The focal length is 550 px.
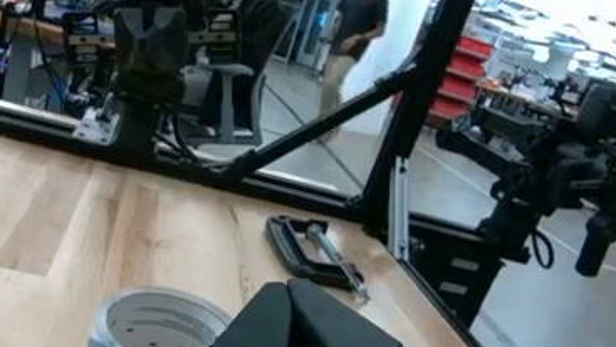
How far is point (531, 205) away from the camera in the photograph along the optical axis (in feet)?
2.976

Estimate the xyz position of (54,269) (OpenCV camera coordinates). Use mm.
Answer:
(-211, 79, 425)

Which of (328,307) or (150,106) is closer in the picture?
(328,307)

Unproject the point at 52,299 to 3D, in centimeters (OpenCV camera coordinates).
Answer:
(-19.3, 9.5, 38.5)

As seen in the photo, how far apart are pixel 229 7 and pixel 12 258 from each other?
0.341 meters

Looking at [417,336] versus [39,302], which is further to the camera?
[417,336]

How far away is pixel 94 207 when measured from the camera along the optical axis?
56.2cm

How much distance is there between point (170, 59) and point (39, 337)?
1.030ft

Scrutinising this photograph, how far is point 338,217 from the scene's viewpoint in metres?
0.822

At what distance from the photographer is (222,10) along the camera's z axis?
0.577 meters

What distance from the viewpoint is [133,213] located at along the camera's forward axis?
582 mm

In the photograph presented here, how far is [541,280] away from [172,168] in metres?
3.166

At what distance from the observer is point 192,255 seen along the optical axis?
53.8 cm

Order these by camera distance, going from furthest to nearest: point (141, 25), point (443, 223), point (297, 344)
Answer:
point (443, 223), point (141, 25), point (297, 344)

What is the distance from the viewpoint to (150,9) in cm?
54.1

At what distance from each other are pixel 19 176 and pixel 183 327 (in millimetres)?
333

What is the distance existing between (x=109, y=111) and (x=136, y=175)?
7.11 inches

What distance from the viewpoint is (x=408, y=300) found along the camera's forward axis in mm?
613

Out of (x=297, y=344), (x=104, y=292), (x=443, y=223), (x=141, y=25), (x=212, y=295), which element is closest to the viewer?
(x=297, y=344)

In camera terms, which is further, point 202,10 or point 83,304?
point 202,10

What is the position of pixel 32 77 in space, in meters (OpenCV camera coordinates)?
(-1.107, -0.389, 2.080)

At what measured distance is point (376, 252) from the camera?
73.2cm
